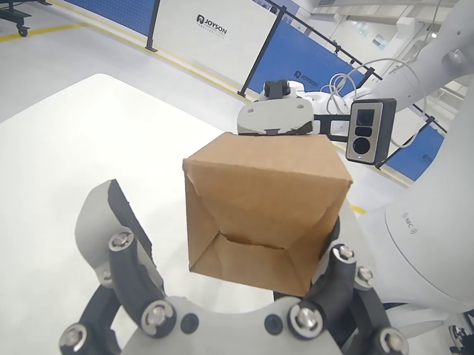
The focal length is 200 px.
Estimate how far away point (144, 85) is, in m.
1.933
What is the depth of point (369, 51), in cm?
411.8
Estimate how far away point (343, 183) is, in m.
0.087
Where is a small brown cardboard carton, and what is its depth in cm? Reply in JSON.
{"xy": [263, 200], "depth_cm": 10.5}
